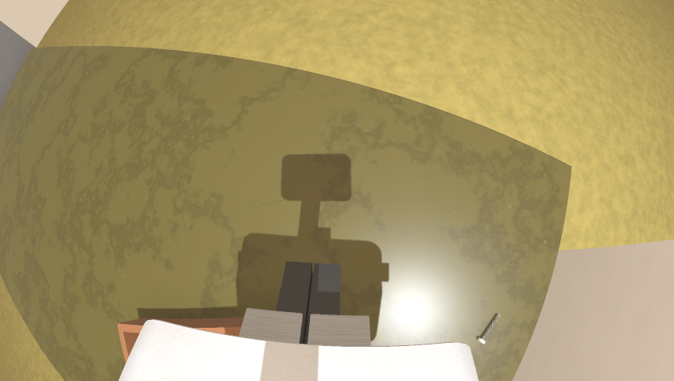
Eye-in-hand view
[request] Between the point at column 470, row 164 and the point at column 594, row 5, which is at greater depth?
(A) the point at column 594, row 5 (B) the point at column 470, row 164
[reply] A
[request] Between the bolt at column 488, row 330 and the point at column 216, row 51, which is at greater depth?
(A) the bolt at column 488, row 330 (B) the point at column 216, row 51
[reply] B
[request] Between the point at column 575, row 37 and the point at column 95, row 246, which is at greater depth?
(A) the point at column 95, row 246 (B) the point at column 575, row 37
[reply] B
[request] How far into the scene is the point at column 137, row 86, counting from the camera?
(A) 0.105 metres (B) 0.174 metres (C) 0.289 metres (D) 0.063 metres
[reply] C
